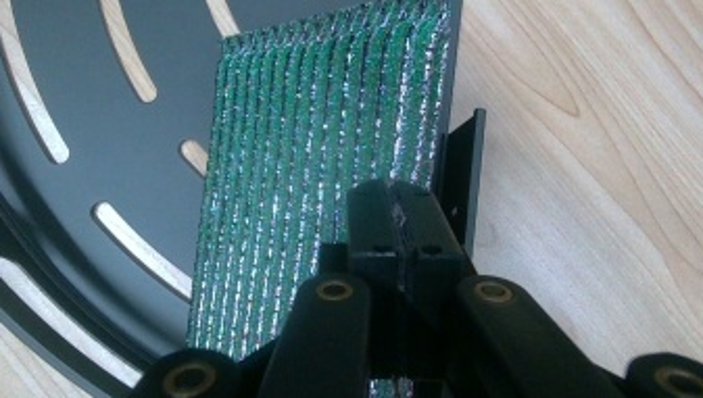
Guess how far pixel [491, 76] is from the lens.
18.9 cm.
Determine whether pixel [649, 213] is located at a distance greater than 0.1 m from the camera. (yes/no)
Yes.
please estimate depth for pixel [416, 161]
11.3 cm.
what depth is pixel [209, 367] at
6.0 cm.
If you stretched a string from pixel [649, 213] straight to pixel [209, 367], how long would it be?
19.6 cm.
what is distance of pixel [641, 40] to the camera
19.7 cm.
